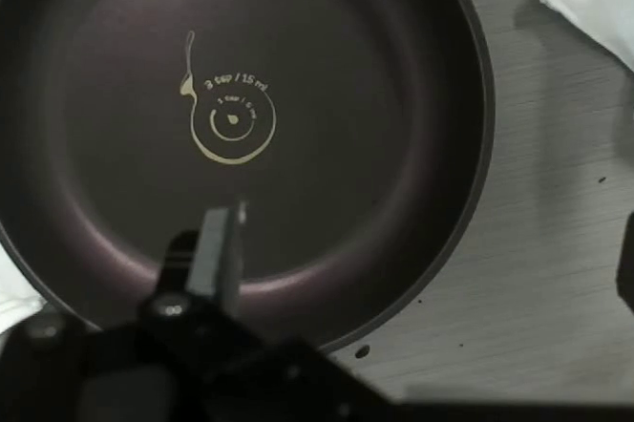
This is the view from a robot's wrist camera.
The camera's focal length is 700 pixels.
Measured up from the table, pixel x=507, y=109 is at 0.0 cm.
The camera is 47.6 cm above the table.
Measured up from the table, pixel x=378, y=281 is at 4.0 cm.
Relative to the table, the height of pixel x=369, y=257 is 2.2 cm.
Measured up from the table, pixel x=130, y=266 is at 1.6 cm.
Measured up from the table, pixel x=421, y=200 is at 2.3 cm.
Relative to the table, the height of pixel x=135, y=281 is 2.2 cm.
